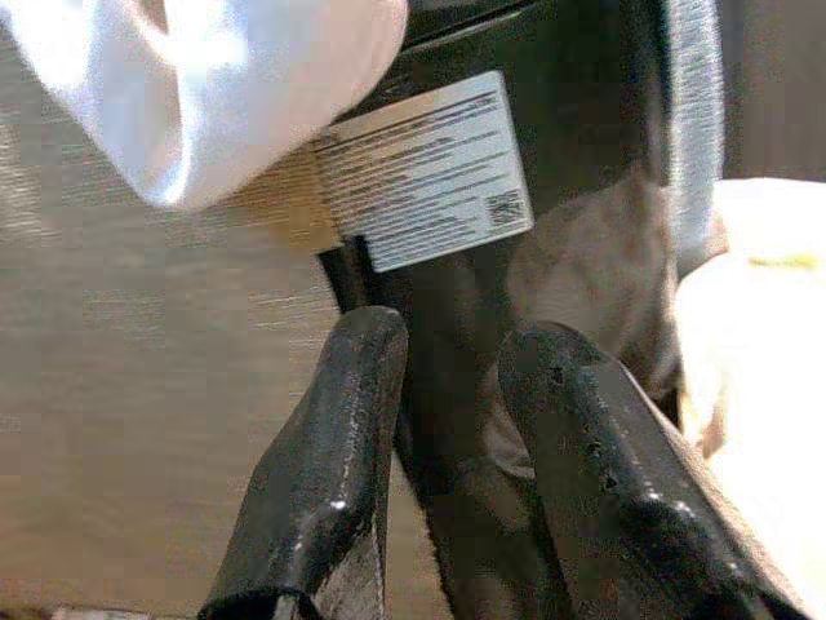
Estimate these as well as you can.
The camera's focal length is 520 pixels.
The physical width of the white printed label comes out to 58 mm.
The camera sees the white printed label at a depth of 151 mm.
